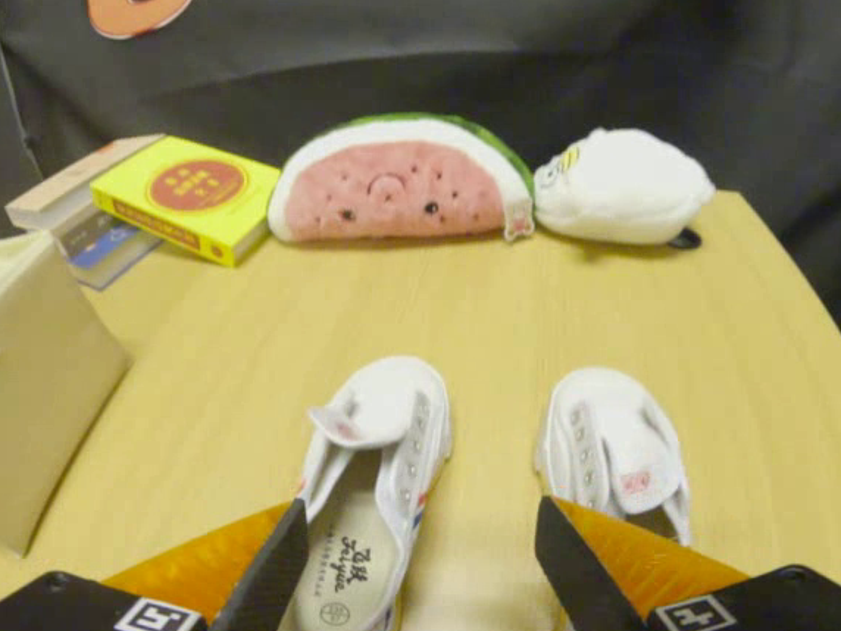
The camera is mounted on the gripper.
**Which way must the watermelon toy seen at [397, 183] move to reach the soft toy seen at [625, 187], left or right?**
Right.

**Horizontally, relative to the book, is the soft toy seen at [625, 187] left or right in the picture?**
Right.

